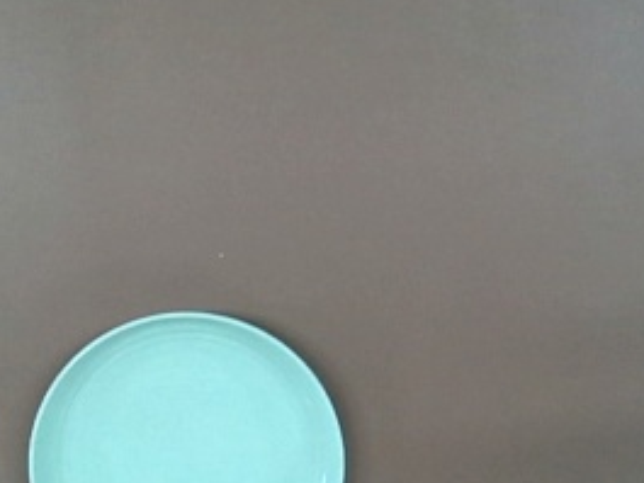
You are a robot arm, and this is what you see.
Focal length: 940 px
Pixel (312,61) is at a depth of 0.59 m.
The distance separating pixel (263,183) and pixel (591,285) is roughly 0.22 m.
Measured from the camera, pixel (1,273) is 0.59 m away.
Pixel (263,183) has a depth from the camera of 0.60 m.
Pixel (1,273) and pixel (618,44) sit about 0.42 m from each other.
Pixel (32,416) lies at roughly 0.60 m from the camera.
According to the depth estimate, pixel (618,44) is 0.60 m from the camera.
